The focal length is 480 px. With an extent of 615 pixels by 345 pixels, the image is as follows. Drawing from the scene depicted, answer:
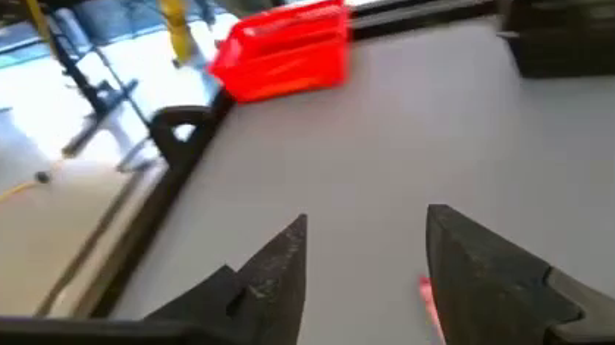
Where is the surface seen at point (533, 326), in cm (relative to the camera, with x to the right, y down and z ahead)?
(2.8, 1.9, 6.0)

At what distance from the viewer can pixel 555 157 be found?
1.070 feet

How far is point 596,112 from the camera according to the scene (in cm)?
34.5

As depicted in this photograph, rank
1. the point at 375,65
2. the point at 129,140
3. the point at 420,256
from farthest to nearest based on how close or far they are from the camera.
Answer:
the point at 129,140 > the point at 375,65 > the point at 420,256

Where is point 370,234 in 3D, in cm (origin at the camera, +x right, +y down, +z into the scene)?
(4.4, 4.2, 33.1)

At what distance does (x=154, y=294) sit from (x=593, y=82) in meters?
0.376

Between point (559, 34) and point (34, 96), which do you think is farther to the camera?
point (34, 96)

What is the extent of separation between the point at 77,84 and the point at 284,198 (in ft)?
8.818

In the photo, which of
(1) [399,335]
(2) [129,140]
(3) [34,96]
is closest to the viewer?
(1) [399,335]

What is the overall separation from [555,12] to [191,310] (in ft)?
1.626

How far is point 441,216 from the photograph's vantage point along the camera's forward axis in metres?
0.097

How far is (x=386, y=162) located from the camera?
1.256 ft

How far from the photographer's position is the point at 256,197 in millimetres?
404

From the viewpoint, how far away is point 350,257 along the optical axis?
12.70 inches

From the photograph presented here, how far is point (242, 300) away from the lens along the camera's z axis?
0.217 ft

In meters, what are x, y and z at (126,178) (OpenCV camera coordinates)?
(-0.829, 0.025, 2.191)

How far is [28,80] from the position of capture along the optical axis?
362.5cm

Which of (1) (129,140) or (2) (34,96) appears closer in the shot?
(1) (129,140)

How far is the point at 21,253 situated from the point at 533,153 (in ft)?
7.179

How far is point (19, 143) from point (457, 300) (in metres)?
3.405

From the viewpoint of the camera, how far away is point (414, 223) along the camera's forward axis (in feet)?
1.066

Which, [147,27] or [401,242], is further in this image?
[147,27]
